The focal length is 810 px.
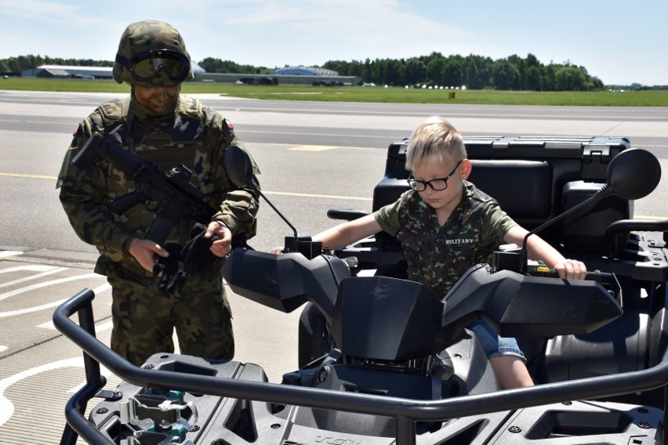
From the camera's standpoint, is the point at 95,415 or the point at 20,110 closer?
the point at 95,415

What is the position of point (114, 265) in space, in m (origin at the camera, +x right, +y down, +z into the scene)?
(-1.03, 0.20, 3.82)

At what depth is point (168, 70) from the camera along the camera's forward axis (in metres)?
3.58

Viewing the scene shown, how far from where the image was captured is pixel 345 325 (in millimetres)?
2293

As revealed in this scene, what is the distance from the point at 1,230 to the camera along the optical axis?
9.32 meters

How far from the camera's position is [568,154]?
4.20 meters

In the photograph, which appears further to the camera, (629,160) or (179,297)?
(179,297)

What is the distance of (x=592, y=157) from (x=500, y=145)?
48cm

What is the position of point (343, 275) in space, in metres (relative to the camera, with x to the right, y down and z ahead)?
(0.03, 0.17, 2.59)

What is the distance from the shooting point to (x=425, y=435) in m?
2.20

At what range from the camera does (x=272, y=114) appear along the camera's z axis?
3022cm

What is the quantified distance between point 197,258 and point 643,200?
369 inches

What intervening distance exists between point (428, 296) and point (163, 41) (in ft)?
6.34

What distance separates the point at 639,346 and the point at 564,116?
92.1 feet

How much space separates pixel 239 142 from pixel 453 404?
2180mm

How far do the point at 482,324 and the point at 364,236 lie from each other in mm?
871

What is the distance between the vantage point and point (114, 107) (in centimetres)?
378

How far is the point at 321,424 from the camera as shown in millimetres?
2285

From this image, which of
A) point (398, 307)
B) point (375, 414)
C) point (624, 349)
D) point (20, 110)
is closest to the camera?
point (375, 414)

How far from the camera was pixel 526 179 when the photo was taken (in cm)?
412

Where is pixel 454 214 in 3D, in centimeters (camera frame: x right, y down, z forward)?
(49, -3, 327)

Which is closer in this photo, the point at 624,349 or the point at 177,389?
the point at 177,389

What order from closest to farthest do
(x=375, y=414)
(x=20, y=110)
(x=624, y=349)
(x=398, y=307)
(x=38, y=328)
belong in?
(x=375, y=414), (x=398, y=307), (x=624, y=349), (x=38, y=328), (x=20, y=110)
